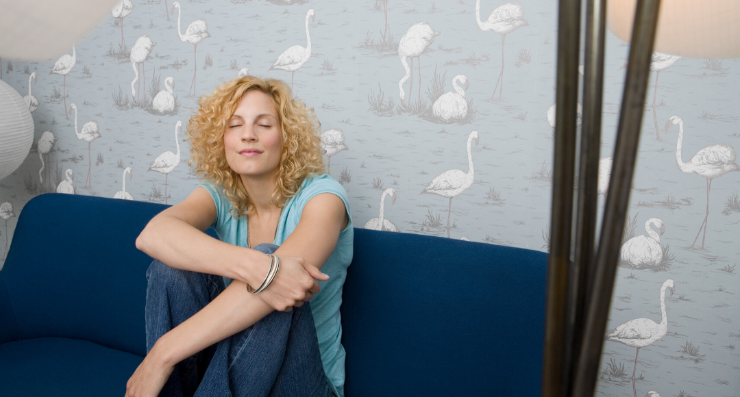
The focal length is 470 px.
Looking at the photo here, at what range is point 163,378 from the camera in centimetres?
106

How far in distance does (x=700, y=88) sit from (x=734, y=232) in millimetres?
406

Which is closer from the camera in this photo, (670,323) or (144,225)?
(670,323)

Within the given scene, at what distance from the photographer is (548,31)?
1.39 meters

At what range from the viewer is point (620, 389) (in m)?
1.44

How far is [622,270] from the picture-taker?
140cm

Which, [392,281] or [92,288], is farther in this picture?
[92,288]

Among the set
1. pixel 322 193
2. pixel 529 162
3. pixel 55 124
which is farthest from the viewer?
pixel 55 124

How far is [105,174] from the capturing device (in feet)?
7.04

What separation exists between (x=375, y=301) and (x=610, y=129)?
0.84m

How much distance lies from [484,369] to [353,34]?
1.15m

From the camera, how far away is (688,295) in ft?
4.39

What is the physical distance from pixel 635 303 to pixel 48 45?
264 cm

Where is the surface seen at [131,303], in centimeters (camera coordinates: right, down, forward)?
(-84, 37, 164)

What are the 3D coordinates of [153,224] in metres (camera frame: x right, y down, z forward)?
(-0.54, 0.07, 1.17)

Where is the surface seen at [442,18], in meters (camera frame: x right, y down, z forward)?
(0.23, -0.58, 1.50)

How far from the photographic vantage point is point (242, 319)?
3.37 ft

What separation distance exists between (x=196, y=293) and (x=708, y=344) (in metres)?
1.42

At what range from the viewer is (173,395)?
1118 millimetres

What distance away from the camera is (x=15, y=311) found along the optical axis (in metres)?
1.68

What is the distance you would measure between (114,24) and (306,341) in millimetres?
1743

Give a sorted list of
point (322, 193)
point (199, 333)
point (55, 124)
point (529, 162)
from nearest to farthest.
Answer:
point (199, 333) → point (322, 193) → point (529, 162) → point (55, 124)

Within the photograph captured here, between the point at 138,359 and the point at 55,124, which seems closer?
the point at 138,359
